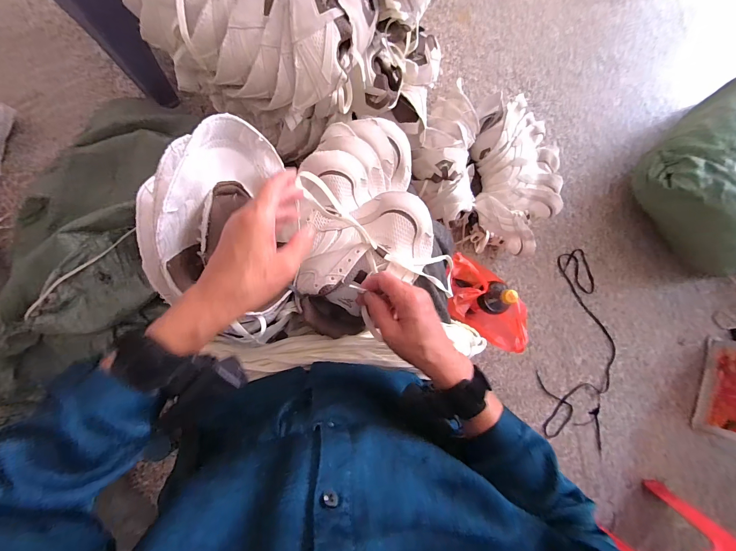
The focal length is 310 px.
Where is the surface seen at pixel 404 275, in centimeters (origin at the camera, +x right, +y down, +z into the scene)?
(4.8, 0.0, 40.9)

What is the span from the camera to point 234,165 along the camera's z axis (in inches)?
13.13

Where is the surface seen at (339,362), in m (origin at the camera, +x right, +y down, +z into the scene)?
(-0.038, 0.116, 0.421)

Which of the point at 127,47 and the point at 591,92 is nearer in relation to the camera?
the point at 127,47

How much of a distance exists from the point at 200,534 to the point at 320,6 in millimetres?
550

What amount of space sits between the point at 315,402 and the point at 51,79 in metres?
1.131

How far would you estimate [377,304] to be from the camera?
351 mm

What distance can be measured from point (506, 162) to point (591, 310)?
19.74 inches

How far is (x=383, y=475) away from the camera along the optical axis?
0.824 feet

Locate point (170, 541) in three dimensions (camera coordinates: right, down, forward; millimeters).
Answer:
(-118, 159, 187)

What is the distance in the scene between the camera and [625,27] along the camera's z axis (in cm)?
100.5

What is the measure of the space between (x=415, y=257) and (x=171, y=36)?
464 millimetres

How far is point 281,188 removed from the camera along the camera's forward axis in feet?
0.971

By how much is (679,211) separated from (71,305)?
1.399 meters

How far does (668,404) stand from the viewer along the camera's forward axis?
937 mm

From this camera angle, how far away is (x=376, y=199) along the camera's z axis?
413mm

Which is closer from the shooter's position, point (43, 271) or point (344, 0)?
point (344, 0)

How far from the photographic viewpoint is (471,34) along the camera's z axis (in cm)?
96.3

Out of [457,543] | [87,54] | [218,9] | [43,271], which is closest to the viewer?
[457,543]

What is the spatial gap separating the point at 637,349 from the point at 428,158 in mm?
815

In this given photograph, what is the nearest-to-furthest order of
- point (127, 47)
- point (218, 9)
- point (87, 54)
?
point (218, 9) → point (127, 47) → point (87, 54)

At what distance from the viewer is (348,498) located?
0.226 meters
